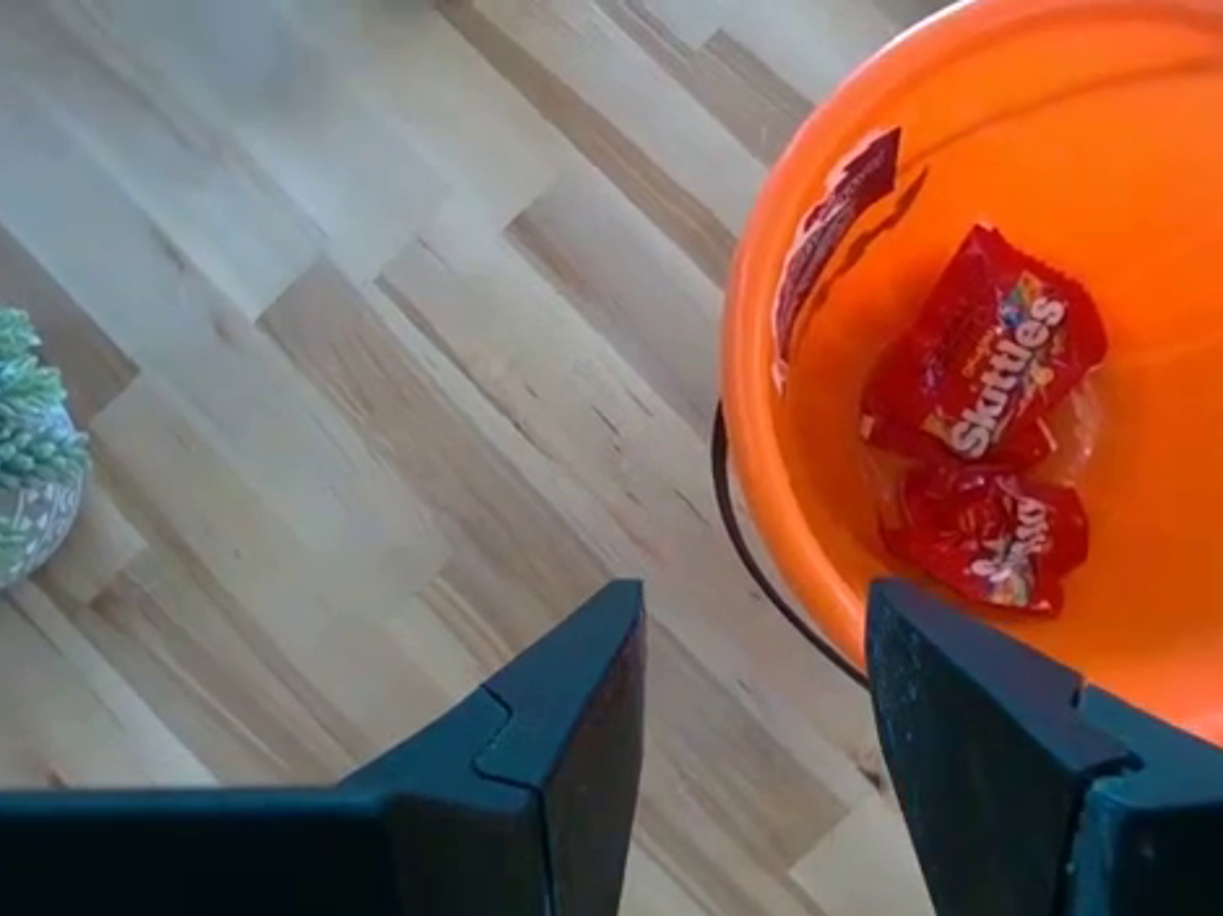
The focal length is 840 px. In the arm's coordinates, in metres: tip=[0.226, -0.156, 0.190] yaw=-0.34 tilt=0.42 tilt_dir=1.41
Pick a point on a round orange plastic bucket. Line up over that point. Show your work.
Round orange plastic bucket: pixel (1219, 152)
Spot straight below the gripper: (765, 573)
Offset right in the image: about 0.111 m
Offset up in the image: about 0.103 m
Image right, in the arm's axes = (cos(yaw), sin(yaw)) = (cos(-0.34), sin(-0.34)) = (0.943, -0.333)
Image up, in the arm's axes = (-sin(yaw), cos(yaw)) = (0.333, 0.943)
Move = offset right * image right + offset up * image up = 0.111 * (0.943, -0.333) + 0.103 * (0.333, 0.943) = (0.139, 0.060) m
Goal = tip + move = (0.226, -0.156) + (0.139, 0.060) = (0.365, -0.096) m
Distance to move = sqrt(0.139^2 + 0.060^2) = 0.151 m
Already lined up (within 0.02 m)? 0.151 >= 0.02, so no
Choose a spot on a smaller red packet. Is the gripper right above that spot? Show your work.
Smaller red packet: pixel (992, 524)
Spot straight below the gripper: (765, 573)
Offset right in the image: about 0.076 m
Offset up in the image: about 0.011 m
Image right, in the arm's axes = (cos(yaw), sin(yaw)) = (cos(-0.34), sin(-0.34)) = (0.943, -0.333)
Image up, in the arm's axes = (-sin(yaw), cos(yaw)) = (0.333, 0.943)
Move = offset right * image right + offset up * image up = 0.076 * (0.943, -0.333) + 0.011 * (0.333, 0.943) = (0.075, -0.015) m
Goal = tip + move = (0.226, -0.156) + (0.075, -0.015) = (0.301, -0.171) m
Distance to move = sqrt(0.075^2 + (-0.015)^2) = 0.076 m
Lined up (within 0.02 m)? 0.076 >= 0.02, so no
